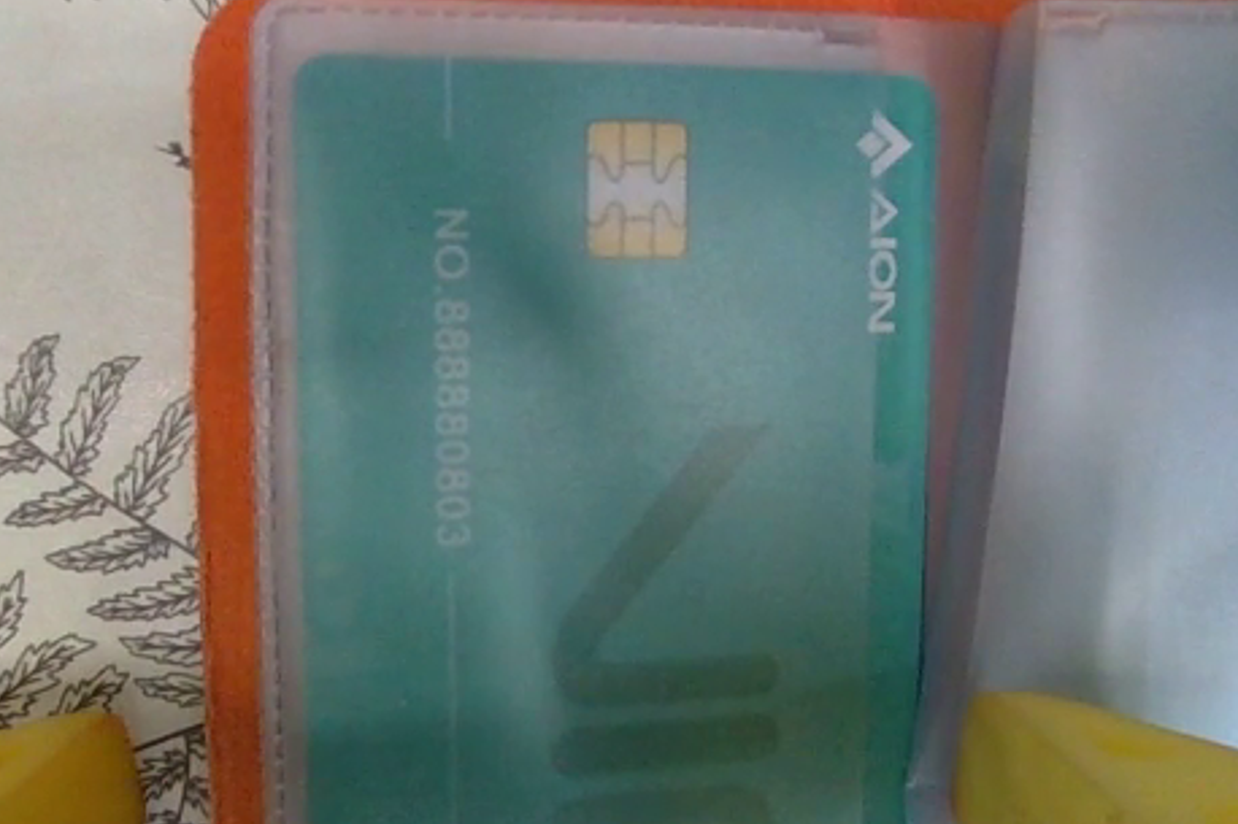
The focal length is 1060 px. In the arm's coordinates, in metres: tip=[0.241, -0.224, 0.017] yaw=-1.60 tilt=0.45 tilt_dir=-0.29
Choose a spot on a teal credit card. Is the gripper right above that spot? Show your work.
Teal credit card: at (596, 530)
Spot straight below the gripper: (543, 754)
Offset right in the image ~ 0.003 m
Offset up in the image ~ 0.021 m
Image right, in the arm's axes = (cos(yaw), sin(yaw)) = (cos(-1.60), sin(-1.60)) = (-0.029, -1.000)
Image up, in the arm's axes = (-sin(yaw), cos(yaw)) = (1.000, -0.029)
Move = offset right * image right + offset up * image up = 0.003 * (-0.029, -1.000) + 0.021 * (1.000, -0.029) = (0.021, -0.004) m
Goal = tip + move = (0.241, -0.224) + (0.021, -0.004) = (0.262, -0.228) m
Length of the move = sqrt(0.021**2 + (-0.004)**2) = 0.021 m
Lined up (within 0.02 m)? 0.021 >= 0.02, so no
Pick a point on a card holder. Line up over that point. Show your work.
Card holder: at (214, 530)
Spot straight below the gripper: (543, 754)
Offset right in the image ~ -0.029 m
Offset up in the image ~ 0.021 m
Image right, in the arm's axes = (cos(yaw), sin(yaw)) = (cos(-1.60), sin(-1.60)) = (-0.029, -1.000)
Image up, in the arm's axes = (-sin(yaw), cos(yaw)) = (1.000, -0.029)
Move = offset right * image right + offset up * image up = -0.029 * (-0.029, -1.000) + 0.021 * (1.000, -0.029) = (0.022, 0.028) m
Goal = tip + move = (0.241, -0.224) + (0.022, 0.028) = (0.263, -0.196) m
Length of the move = sqrt(0.022**2 + 0.028**2) = 0.036 m
Already lined up (within 0.02 m)? 0.036 >= 0.02, so no
